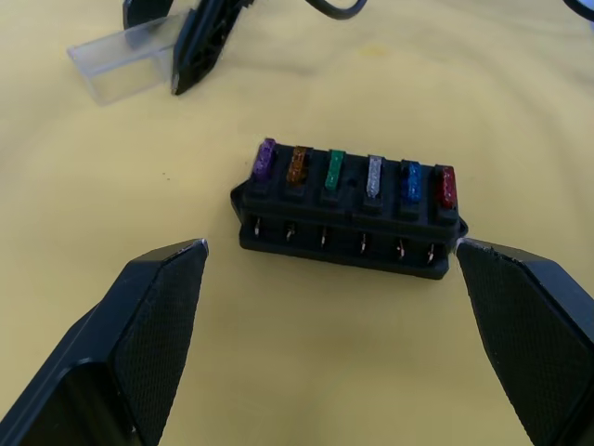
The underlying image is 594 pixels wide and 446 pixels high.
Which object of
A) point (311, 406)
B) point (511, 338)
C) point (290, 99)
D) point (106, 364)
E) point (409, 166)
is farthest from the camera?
point (290, 99)

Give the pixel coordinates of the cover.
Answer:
[125,66]

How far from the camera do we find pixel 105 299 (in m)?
0.065

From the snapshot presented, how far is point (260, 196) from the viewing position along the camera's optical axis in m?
0.153

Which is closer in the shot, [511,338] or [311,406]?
[511,338]

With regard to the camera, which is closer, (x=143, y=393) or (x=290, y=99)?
(x=143, y=393)

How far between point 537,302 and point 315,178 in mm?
103

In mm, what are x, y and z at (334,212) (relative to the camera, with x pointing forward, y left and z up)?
(149, -16, 3)

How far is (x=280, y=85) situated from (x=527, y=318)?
20.8cm

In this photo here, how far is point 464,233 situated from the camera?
0.165 meters

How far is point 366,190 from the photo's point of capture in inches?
5.95

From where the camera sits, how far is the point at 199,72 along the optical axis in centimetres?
23.4

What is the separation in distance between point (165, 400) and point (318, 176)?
4.26 inches

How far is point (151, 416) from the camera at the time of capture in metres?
0.066

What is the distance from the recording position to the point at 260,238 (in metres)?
0.163

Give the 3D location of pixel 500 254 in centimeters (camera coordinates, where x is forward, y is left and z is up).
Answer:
(8.1, -4.6, -0.8)

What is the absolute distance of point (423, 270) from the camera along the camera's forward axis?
0.513 feet

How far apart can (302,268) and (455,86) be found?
0.169 metres
